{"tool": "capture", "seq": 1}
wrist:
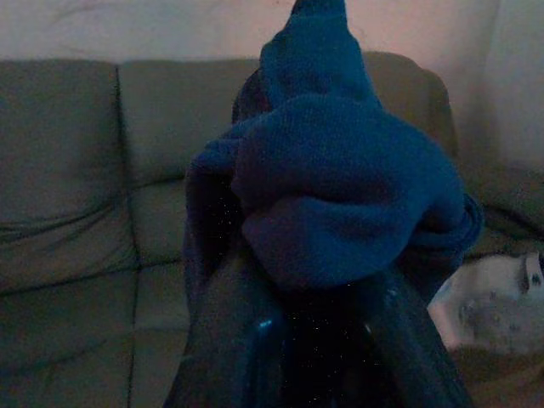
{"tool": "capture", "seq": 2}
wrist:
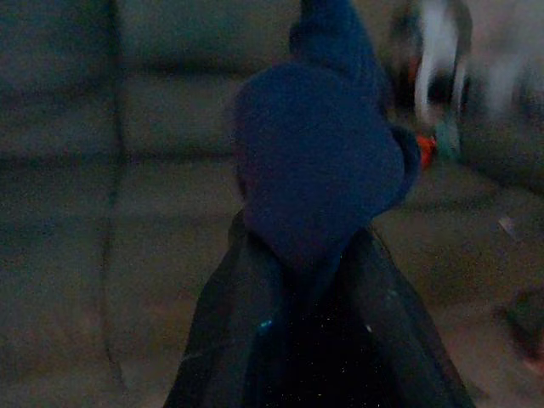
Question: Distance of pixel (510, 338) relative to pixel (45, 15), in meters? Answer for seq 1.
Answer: 1.110

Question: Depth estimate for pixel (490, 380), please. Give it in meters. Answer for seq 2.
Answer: 0.845

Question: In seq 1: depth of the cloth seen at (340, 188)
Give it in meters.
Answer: 0.060

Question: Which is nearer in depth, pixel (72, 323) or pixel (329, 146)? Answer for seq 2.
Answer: pixel (329, 146)

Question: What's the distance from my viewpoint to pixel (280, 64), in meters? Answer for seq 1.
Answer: 0.093

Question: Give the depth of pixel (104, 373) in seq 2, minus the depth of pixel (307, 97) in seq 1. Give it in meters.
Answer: 0.535

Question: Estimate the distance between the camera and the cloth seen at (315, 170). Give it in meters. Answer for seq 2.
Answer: 0.066

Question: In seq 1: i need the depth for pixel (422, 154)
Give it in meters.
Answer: 0.064

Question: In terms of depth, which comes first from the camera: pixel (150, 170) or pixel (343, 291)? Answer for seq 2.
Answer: pixel (343, 291)

